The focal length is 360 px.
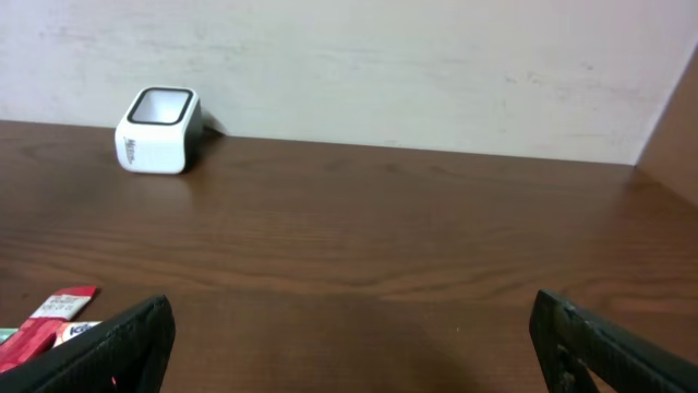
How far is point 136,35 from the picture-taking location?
0.52 metres

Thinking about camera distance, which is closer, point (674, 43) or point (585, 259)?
point (585, 259)

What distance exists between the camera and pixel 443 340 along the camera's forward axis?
0.922ft

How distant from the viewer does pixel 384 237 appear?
388 millimetres

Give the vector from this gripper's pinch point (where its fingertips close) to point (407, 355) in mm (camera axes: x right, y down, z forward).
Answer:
(47, 87, 173)

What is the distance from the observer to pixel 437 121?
1.908ft

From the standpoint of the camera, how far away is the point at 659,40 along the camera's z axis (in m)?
0.52

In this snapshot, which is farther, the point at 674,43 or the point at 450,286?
the point at 674,43

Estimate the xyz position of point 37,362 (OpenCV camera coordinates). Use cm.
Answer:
(-5.3, 2.9, 6.1)

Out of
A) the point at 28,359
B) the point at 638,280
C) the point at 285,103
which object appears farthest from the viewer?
the point at 285,103

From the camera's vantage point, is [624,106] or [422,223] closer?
[422,223]

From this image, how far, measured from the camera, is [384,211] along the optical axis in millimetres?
434

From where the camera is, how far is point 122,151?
17.69 inches

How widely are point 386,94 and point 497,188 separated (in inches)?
8.67

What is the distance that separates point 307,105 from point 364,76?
0.10 meters

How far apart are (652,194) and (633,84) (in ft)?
0.57

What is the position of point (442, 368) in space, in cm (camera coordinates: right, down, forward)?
(7.1, 12.8, 26.0)

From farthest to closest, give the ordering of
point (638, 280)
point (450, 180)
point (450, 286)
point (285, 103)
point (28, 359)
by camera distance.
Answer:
point (285, 103) → point (450, 180) → point (638, 280) → point (450, 286) → point (28, 359)

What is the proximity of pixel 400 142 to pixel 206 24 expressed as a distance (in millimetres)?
346

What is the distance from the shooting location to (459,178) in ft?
1.72

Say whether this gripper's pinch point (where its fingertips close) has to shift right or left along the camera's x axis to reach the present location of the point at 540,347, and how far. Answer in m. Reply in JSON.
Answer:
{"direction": "right", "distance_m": 0.050}

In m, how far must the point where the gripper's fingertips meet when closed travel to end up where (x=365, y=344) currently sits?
0.20

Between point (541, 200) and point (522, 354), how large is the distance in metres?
0.27

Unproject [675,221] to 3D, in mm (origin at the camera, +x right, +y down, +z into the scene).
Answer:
(437, 34, 465)

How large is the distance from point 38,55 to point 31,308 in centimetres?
44.5

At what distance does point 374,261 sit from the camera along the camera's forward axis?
1.161ft

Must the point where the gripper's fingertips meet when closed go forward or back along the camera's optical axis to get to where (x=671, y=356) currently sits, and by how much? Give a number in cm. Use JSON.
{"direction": "back", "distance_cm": 3.3}
